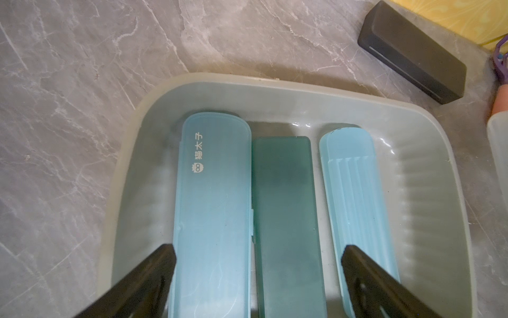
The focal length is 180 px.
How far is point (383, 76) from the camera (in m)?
0.297
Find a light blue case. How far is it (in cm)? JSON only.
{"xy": [210, 285], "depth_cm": 16.7}
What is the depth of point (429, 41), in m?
0.302
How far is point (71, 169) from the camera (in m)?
0.173
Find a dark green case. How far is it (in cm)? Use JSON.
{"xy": [286, 235], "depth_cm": 18.7}
